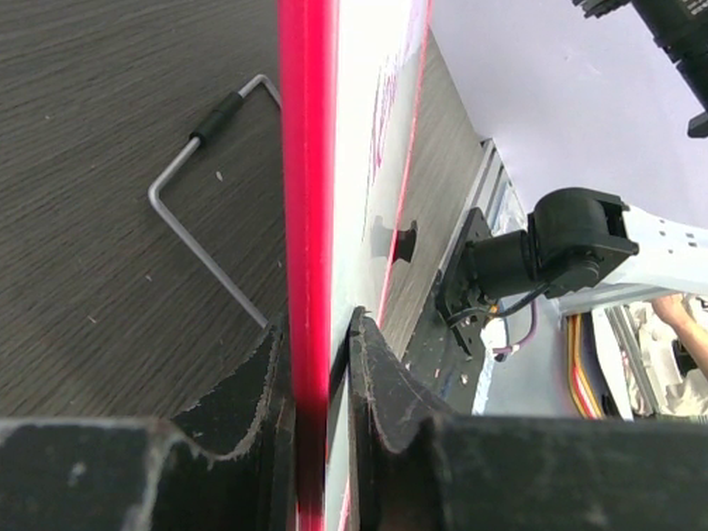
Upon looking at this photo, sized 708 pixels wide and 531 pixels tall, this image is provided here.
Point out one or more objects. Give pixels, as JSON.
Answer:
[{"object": "bent metal wire stand", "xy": [189, 240]}]

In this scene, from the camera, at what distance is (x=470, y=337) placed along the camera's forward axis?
53.3 centimetres

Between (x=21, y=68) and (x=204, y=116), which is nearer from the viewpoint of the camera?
(x=21, y=68)

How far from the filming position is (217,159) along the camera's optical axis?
30.6 centimetres

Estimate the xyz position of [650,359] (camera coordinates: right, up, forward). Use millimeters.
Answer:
(743, -236, 1407)

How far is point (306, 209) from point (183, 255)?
0.205 metres

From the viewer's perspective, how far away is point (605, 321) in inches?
38.20

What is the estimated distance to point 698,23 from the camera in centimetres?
33.6

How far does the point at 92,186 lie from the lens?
0.768 feet

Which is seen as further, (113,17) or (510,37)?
(510,37)

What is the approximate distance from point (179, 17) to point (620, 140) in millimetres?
645

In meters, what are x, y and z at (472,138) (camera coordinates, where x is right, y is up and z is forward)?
(0.160, 0.173, 0.756)

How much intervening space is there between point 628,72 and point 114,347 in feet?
2.354

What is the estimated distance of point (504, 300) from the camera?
63.3 cm

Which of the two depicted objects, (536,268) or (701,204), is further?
(701,204)

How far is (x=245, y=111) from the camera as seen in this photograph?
339 millimetres

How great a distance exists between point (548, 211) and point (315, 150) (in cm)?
47.9

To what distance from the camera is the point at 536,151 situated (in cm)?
79.9
